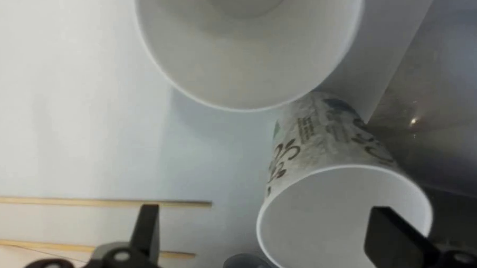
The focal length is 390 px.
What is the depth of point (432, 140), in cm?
48.4
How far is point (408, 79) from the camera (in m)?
0.45
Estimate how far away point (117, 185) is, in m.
0.36
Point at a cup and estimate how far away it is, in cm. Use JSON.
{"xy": [331, 183], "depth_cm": 25.5}
